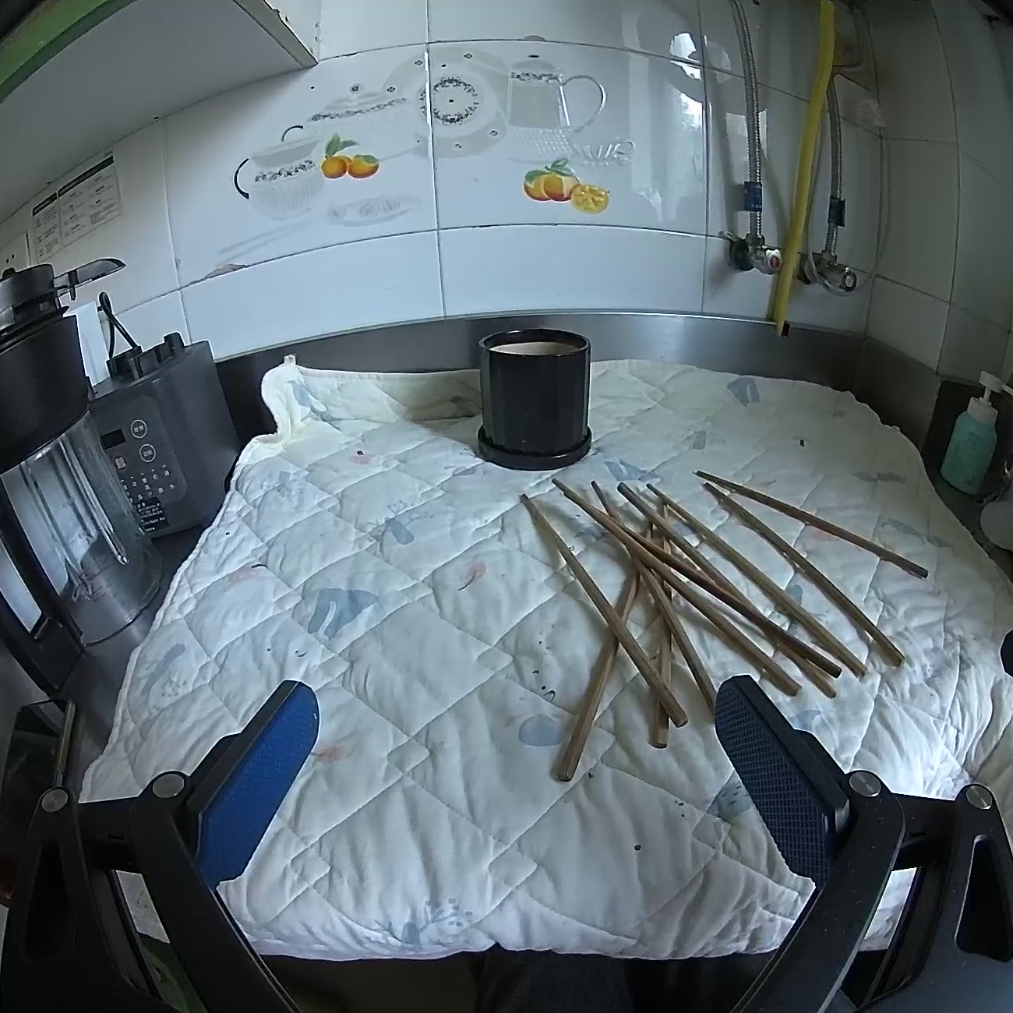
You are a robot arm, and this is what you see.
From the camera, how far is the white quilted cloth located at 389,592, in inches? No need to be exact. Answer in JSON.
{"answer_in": 12}
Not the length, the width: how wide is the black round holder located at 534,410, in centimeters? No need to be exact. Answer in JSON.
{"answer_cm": 10}
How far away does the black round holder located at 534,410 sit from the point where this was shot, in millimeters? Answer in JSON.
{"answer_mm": 415}
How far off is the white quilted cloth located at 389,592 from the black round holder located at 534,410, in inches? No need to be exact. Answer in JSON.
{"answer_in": 8}
